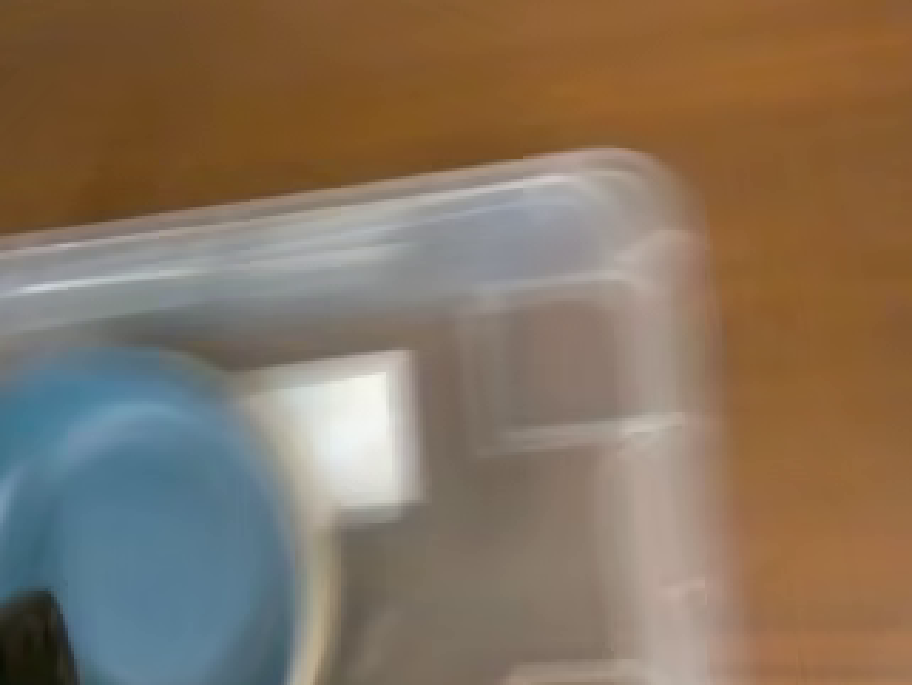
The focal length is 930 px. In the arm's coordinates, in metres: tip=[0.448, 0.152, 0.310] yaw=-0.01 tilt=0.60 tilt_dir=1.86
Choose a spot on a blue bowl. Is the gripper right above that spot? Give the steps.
Blue bowl: pixel (98, 493)
Spot straight below the gripper: (659, 484)
Gap right in the picture ~ -0.263 m
Gap up in the picture ~ -0.009 m
Picture right, in the arm's axes = (cos(yaw), sin(yaw)) = (cos(-0.01), sin(-0.01)) = (1.000, -0.010)
Picture up, in the arm's axes = (-sin(yaw), cos(yaw)) = (0.010, 1.000)
Move = gap right * picture right + gap up * picture up = -0.263 * (1.000, -0.010) + (-0.009) * (0.010, 1.000) = (-0.263, -0.006) m
Target = tip + move = (0.448, 0.152) + (-0.263, -0.006) = (0.185, 0.146) m
Distance to move = sqrt((-0.263)**2 + (-0.006)**2) = 0.263 m
Lined up (within 0.02 m)? 0.263 >= 0.02, so no
